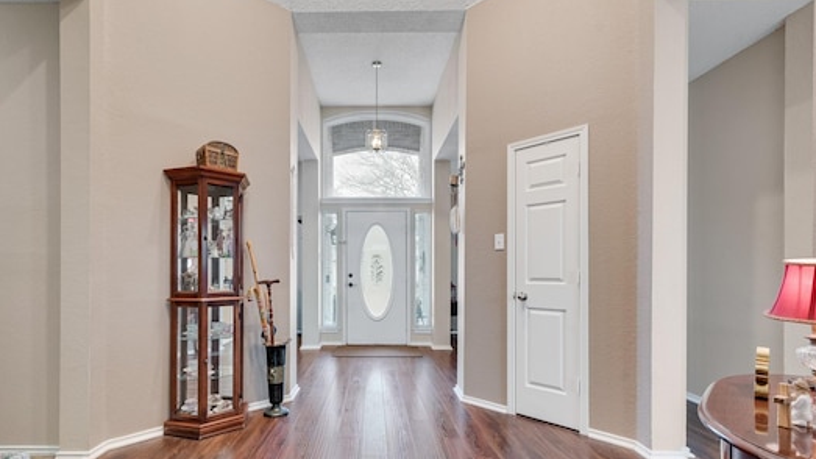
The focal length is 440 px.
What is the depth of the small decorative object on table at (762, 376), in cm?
133.7
